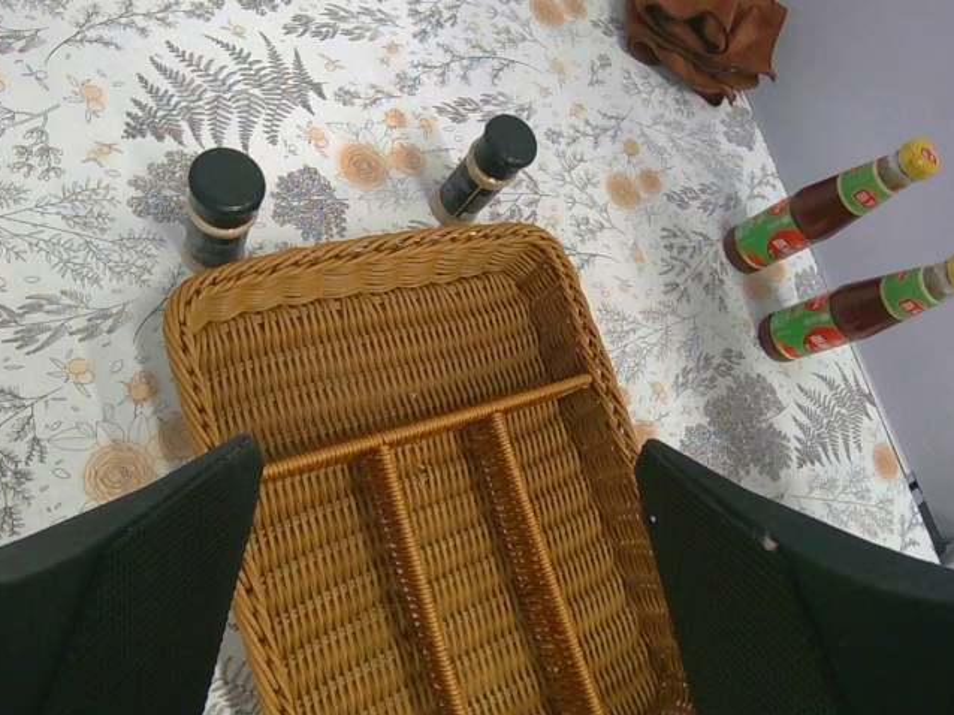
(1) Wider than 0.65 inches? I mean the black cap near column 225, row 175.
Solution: Yes
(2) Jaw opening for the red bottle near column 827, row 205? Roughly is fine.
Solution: Roughly 2 inches
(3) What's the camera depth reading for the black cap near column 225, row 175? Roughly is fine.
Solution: Roughly 14 inches
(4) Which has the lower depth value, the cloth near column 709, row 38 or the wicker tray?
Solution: The wicker tray
